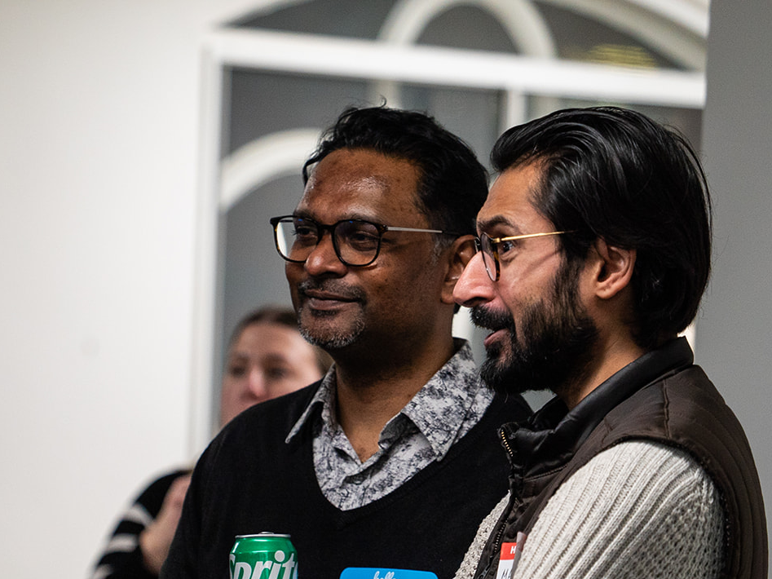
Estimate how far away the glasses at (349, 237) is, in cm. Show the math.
Endpoints: (272, 224), (448, 233)
Actual size ≈ 17.5 cm
Size in the image = √((448 − 272)² + (233 − 224)²) = 176 px
Focal length ≈ 6480 px
Depth = focal length × actual size / size in the image = 6480 × 17.5 / 176 = 644.3 cm
